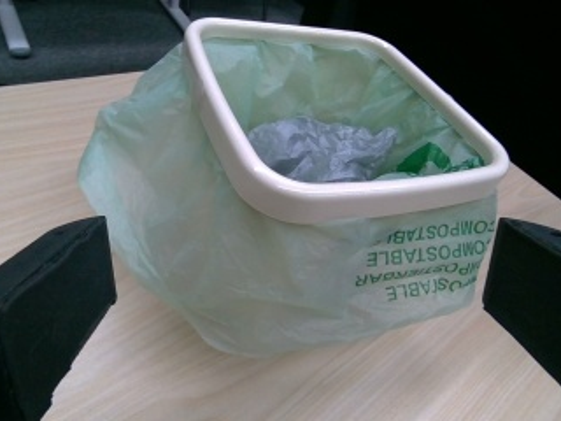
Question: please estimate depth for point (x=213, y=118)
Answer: 18.1 centimetres

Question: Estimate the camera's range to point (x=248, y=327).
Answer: 20.0 centimetres

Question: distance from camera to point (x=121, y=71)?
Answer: 151.2 centimetres

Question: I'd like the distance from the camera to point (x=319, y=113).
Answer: 31.4 centimetres

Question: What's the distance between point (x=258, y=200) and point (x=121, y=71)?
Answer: 159.4 centimetres

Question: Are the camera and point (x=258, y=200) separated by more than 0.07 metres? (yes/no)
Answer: yes

